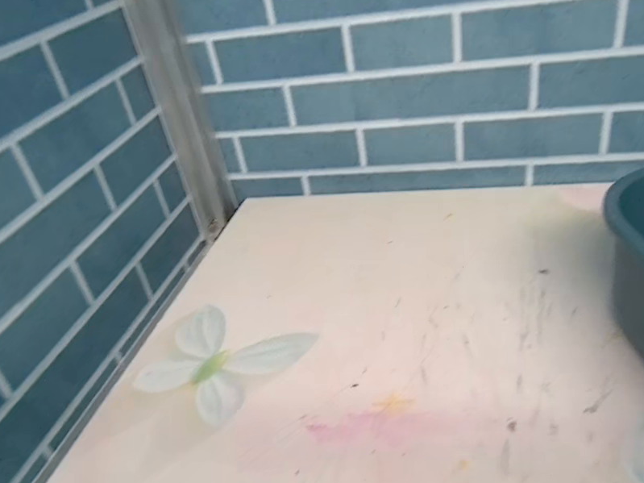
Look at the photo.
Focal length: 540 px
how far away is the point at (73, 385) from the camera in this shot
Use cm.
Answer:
Around 40.5 cm.
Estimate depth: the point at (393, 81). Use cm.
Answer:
I'd say 49.5 cm.
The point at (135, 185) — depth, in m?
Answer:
Close to 0.484 m.
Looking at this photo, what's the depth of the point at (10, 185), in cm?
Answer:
Roughly 37.3 cm.
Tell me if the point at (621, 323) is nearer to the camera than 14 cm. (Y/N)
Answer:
N
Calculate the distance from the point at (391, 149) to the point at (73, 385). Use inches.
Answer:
12.9 in
